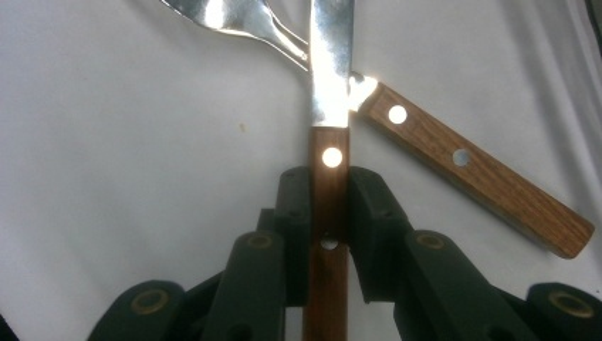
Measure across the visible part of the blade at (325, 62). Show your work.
True size ≈ 1.1 cm
Opposite edges: (312, 62), (350, 64)
Size in the image = √((350 − 312)² + (64 − 62)²) = 38 px
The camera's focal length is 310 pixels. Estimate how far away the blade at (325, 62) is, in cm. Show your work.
Distance from the camera = focal length × true size ÷ size in the image = 310 × 1.1 ÷ 38 = 9.0 cm
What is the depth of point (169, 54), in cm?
10.4
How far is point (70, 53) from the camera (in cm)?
10.2
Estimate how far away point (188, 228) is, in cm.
11.1
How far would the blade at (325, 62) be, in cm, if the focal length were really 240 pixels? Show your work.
Distance from the camera = focal length × true size ÷ size in the image = 240 × 1.1 ÷ 38 = 6.9 cm
